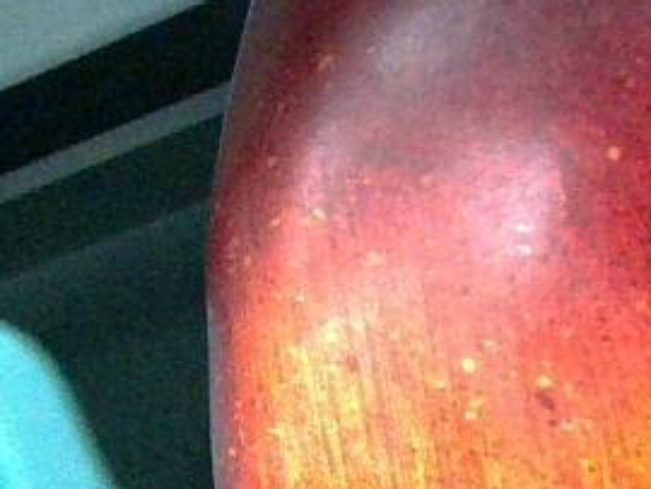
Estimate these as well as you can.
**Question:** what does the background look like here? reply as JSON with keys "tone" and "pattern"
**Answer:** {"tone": "mostly dark, with grey at top left", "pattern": "slanted bands"}

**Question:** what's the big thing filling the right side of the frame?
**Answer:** a speckled red and yellow fruit

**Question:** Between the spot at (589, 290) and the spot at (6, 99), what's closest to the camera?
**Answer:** Looking at the spot at (589, 290) and the spot at (6, 99), the camera sits closer to the spot at (589, 290).

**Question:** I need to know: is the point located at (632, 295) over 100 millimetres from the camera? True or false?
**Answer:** False

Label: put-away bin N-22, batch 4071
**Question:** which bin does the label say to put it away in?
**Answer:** N-22

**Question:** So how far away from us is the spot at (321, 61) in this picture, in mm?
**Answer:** The depth of the spot at (321, 61) is 69 millimetres.

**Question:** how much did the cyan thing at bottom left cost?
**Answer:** can't tell from the photo

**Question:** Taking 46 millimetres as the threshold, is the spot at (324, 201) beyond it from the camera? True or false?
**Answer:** True

